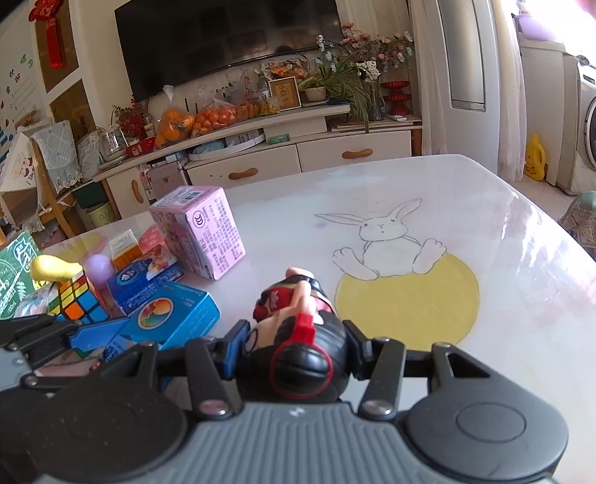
Looking at this photo, is the surface at [96, 187] farther from the camera than the surface at [197, 333]? Answer yes or no.
=> yes
What's the camera depth reading for the surface at [408, 334] in cm? Digits only.
=> 16.0
Relative to the camera, is the surface at [520, 261] nearer than the surface at [271, 397]? Answer yes or no.
=> no
For this image, determine the depth of the surface at [116, 70]. (in cm) Digits only.
=> 106.5
